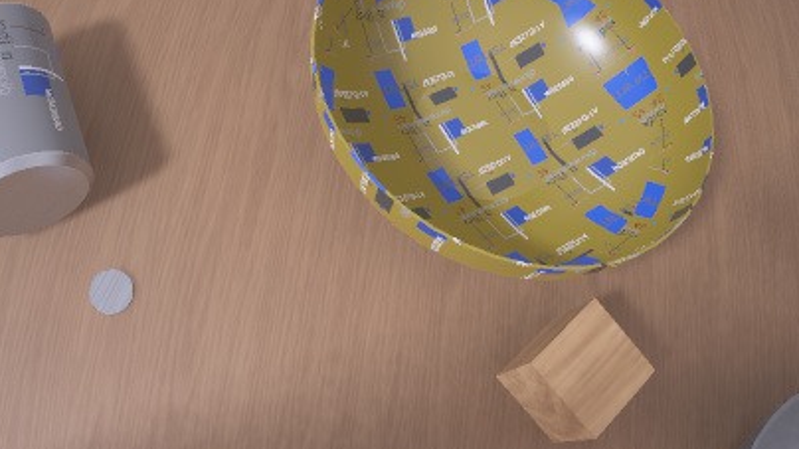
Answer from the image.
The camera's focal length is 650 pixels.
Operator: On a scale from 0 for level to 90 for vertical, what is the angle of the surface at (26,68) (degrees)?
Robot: 38
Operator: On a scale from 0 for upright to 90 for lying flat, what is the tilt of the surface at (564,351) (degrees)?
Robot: 89
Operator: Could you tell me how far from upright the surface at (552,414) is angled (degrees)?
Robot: 0
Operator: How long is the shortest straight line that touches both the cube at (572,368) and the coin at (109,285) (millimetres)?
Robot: 197
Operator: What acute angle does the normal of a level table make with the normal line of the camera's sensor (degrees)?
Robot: 23
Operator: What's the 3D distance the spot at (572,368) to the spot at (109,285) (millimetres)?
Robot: 237
